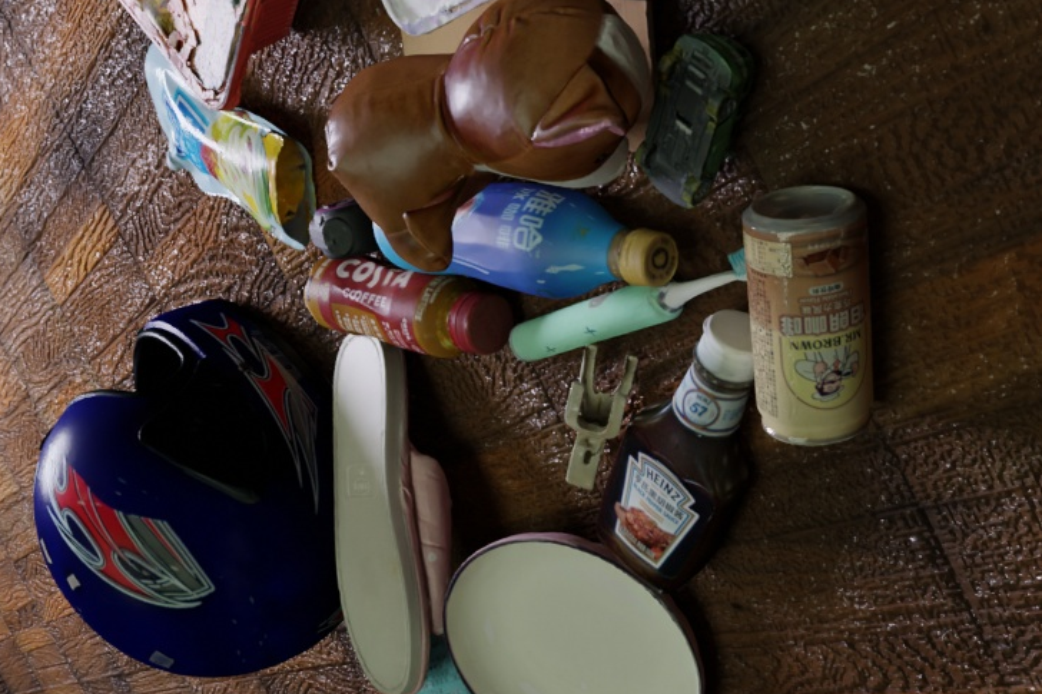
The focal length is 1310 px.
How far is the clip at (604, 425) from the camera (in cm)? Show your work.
Edges: (628, 355), (591, 490)
True span: about 8.7 cm
Span in the image = sqrt((628 - 591)^2 + (490 - 355)^2) = 140 px
Distance from the camera = focal length * true span / span in the image = 1310 * 8.7 / 140 = 81.4 cm
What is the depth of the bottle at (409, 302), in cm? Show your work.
Edges: (305, 286), (512, 329)
True span: about 14.3 cm
Span in the image = sqrt((512 - 305)^2 + (329 - 286)^2) = 211 px
Distance from the camera = focal length * true span / span in the image = 1310 * 14.3 / 211 = 88.8 cm
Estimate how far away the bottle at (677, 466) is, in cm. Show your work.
Edges: (749, 319), (632, 566)
True span: about 15.8 cm
Span in the image = sqrt((749 - 632)^2 + (566 - 319)^2) = 273 px
Distance from the camera = focal length * true span / span in the image = 1310 * 15.8 / 273 = 75.8 cm
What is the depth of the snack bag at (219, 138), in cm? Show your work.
Edges: (150, 48), (304, 249)
True span: about 19.3 cm
Span in the image = sqrt((304 - 150)^2 + (249 - 48)^2) = 253 px
Distance from the camera = focal length * true span / span in the image = 1310 * 19.3 / 253 = 99.9 cm
